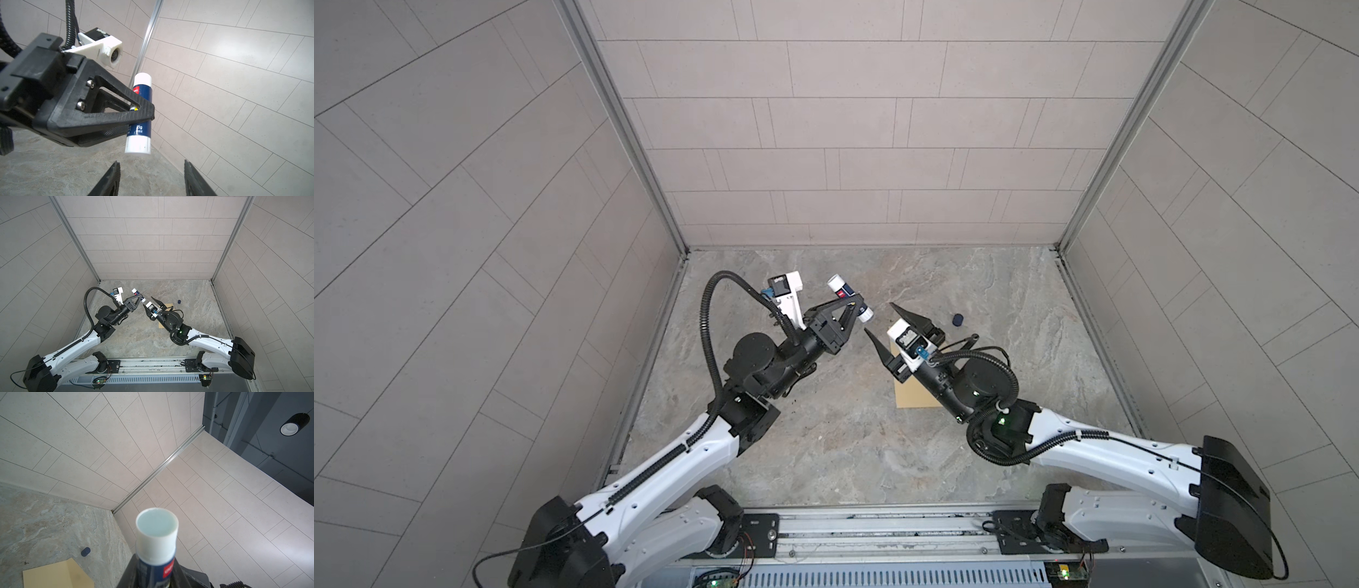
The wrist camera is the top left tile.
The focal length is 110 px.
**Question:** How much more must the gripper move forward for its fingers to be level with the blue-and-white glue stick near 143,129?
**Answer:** 2.5 cm

